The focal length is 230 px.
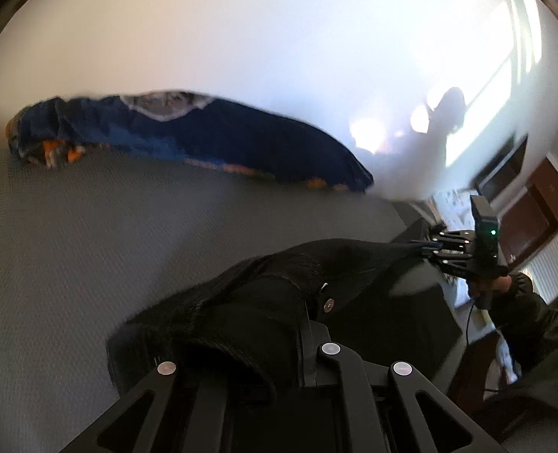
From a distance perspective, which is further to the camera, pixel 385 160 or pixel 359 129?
pixel 385 160

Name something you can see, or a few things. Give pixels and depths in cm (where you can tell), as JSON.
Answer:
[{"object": "grey bed", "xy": [72, 250]}, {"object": "blanket", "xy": [225, 136], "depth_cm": 33.1}, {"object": "black pants", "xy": [263, 288]}, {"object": "radiator", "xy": [549, 265]}, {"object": "metal button", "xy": [328, 305]}]

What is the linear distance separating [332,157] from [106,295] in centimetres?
47.4

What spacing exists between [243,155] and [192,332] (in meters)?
0.334

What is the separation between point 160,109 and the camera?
0.268 m

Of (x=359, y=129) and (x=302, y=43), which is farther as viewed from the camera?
(x=359, y=129)

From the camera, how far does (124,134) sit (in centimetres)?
25.3

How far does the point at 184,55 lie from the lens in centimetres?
27.6

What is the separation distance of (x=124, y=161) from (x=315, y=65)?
14.63 inches

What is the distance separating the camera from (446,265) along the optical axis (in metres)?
0.278

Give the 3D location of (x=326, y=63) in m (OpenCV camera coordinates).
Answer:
(0.090, -0.317, 0.366)

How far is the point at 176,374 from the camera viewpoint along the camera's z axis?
6.0cm

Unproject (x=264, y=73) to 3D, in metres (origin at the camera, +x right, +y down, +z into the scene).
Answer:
(-0.027, -0.272, 0.352)

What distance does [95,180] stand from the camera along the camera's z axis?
24.4 cm

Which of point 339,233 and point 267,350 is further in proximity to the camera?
point 339,233

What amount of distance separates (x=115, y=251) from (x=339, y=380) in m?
0.249

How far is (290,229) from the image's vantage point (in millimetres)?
393

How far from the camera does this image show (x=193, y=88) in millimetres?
325
